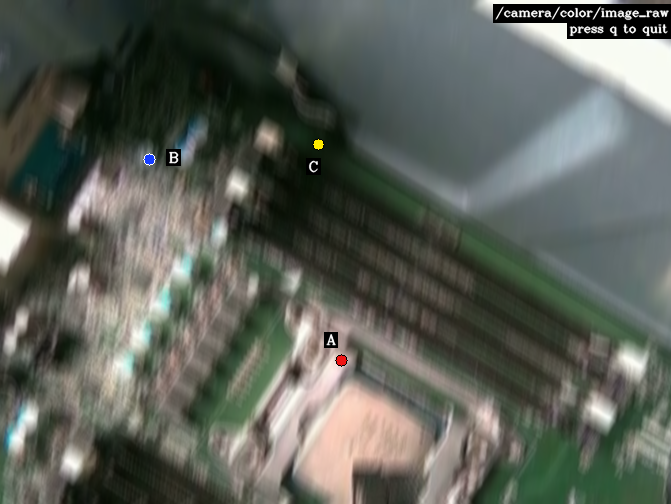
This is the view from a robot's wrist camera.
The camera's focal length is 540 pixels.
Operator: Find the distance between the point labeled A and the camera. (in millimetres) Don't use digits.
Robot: One hundred ninety-three millimetres.
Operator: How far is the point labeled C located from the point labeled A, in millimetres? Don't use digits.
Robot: Eighty-one millimetres.
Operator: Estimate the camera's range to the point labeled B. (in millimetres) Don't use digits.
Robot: Two hundred six millimetres.
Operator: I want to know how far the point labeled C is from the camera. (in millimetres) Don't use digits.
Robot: Two hundred five millimetres.
